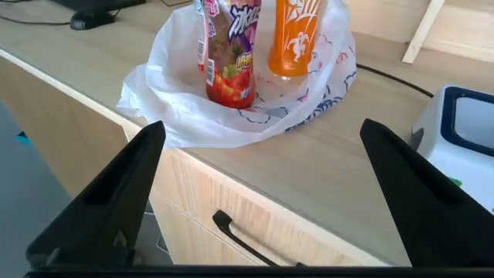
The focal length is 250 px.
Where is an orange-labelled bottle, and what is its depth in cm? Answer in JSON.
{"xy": [297, 38], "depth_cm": 35.0}
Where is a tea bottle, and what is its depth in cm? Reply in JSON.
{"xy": [231, 53], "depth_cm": 27.8}
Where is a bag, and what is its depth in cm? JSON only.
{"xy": [185, 100], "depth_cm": 26.4}
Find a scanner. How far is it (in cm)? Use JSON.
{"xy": [463, 123], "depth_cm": 23.8}
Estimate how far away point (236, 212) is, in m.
0.303
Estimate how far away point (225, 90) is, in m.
0.309
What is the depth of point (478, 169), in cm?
21.1
